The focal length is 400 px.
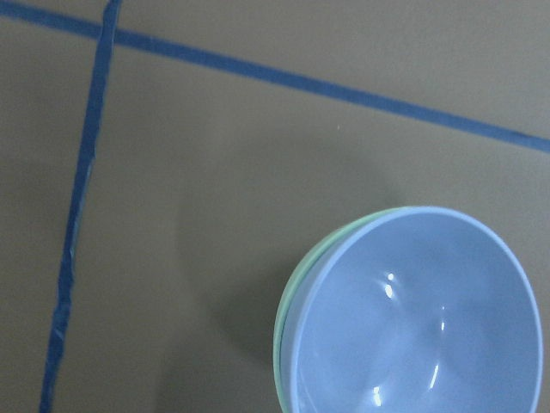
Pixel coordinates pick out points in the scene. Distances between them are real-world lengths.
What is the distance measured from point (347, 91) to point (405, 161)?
6.3 centimetres

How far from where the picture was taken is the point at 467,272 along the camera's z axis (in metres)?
0.249

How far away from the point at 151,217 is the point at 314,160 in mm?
112

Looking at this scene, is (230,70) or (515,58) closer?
(230,70)

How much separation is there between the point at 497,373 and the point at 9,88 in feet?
1.133

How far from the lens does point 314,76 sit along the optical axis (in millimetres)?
266

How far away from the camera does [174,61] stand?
249 mm

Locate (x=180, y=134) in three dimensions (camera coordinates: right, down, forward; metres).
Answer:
(-0.060, -0.046, 0.251)

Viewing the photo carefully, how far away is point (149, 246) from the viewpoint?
250 mm

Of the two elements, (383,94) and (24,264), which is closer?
(24,264)

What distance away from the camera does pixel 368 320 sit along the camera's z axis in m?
0.263

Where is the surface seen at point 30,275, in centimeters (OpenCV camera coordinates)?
(-14.6, 4.0, 23.8)

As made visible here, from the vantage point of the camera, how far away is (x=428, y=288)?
259mm

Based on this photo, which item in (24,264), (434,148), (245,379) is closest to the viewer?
(24,264)

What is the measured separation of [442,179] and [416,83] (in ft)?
0.232

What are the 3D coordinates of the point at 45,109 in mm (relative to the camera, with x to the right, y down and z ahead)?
(-136, -59, 237)

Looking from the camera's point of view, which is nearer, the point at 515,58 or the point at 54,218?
the point at 54,218

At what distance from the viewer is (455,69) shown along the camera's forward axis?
285 mm

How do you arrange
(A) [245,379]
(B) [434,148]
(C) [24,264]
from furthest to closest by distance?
(B) [434,148] → (A) [245,379] → (C) [24,264]

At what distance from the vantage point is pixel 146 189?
24.9 cm

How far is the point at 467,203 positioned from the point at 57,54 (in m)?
0.290

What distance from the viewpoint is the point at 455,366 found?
261mm

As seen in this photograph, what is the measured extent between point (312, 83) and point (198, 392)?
0.708ft
